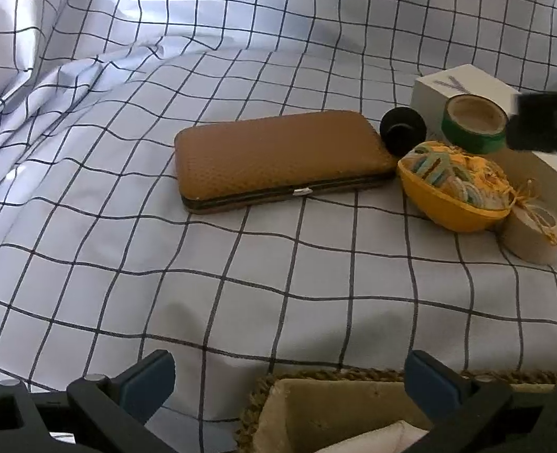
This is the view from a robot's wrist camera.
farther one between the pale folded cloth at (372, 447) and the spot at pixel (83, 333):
The spot at pixel (83, 333).
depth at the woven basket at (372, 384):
17 centimeters.
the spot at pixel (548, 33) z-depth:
36 centimeters.
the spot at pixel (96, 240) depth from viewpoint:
23 centimeters.
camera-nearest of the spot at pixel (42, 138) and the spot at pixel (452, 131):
The spot at pixel (452, 131).
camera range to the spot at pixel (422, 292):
20 centimeters.
